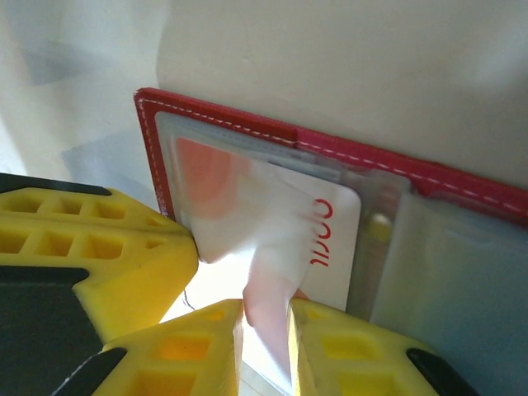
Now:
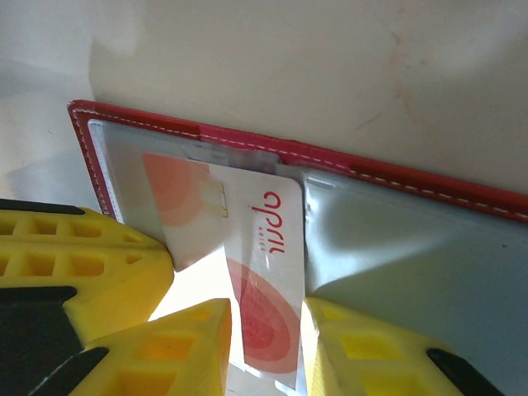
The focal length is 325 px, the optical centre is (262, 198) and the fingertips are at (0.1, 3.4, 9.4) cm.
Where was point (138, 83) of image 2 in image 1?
[217, 72]
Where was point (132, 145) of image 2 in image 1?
[204, 144]
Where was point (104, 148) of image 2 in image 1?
[170, 144]
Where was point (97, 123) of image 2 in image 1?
[166, 116]
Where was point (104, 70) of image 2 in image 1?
[176, 56]
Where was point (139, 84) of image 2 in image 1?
[217, 73]
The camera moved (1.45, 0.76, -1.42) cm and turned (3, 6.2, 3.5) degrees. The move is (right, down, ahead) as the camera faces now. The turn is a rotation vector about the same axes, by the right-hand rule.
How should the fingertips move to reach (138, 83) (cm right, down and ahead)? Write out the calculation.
In image 1: (217, 72)
Lens distortion: small
Corrected for the turn = (217, 72) rotated by (-3, -6.2, -3.5) degrees = (174, 93)
Shift in x = 174 - 138 = 36 px
Pixels from centre = 174 - 262 = -88 px
Depth = (focal length * move right - pixels from centre * move ahead) / shift = (325 * 1.45 - (-88) * (-1.42)) / 36 = (471.25 - 124.96) / 36 = 346.29 / 36 = 9.6 cm
Right of the camera = (x - centre x) * depth / focal length = (138 - 262) * 9.6 / 325 = -3.7 cm
Down from the camera = (y - centre y) * depth / focal length = (83 - 198) * 9.6 / 325 = -3.4 cm
Offset = (right, down, depth) - fingertips = (-3.7, -3.4, 9.6) - (0.1, 3.4, 9.4) = (-3.8, -6.8, 0.2) cm
Between the fingers? no
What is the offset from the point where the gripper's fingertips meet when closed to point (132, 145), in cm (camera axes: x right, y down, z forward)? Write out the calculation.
In image 1: (204, 144)
Lens distortion: small
Corrected for the turn = (204, 144) rotated by (-3, -6.2, -3.5) degrees = (165, 165)
Shift in x = 165 - 132 = 33 px
Pixels from centre = 165 - 262 = -97 px
Depth = (focal length * move right - pixels from centre * move ahead) / shift = (325 * 1.45 - (-97) * (-1.42)) / 33 = (471.25 - 137.74) / 33 = 333.51 / 33 = 10.1 cm
Right of the camera = (x - centre x) * depth / focal length = (132 - 262) * 10.1 / 325 = -4.0 cm
Down from the camera = (y - centre y) * depth / focal length = (145 - 198) * 10.1 / 325 = -1.6 cm
Offset = (right, down, depth) - fingertips = (-4.0, -1.6, 10.1) - (0.1, 3.4, 9.4) = (-4.1, -5.0, 0.7) cm
Between the fingers? no
